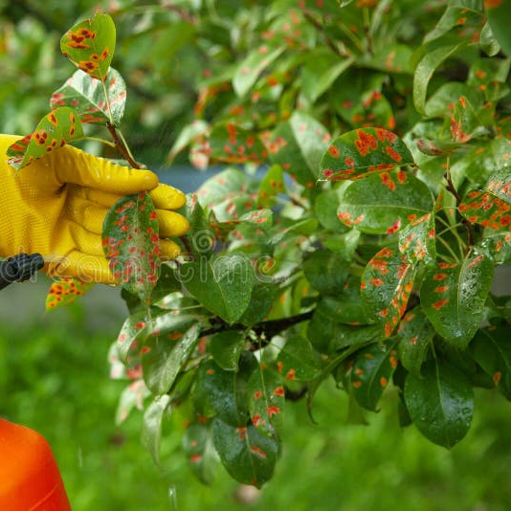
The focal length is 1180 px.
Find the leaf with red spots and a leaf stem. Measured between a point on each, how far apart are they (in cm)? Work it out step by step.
Leaf with red spots: at (133, 244), depth ~ 76.6 cm
Leaf stem: at (122, 144), depth ~ 79.3 cm
Gap in the image plane ~ 6.8 cm
Depth gap = 79.3 - 76.6 = 2.7 cm
Total distance = sqrt(gap in the image plane**2 + depth gap**2) = sqrt(6.8**2 + 2.7**2) = 7.3 cm
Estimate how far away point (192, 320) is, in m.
0.85
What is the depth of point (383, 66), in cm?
95.4
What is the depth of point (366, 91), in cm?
97.9
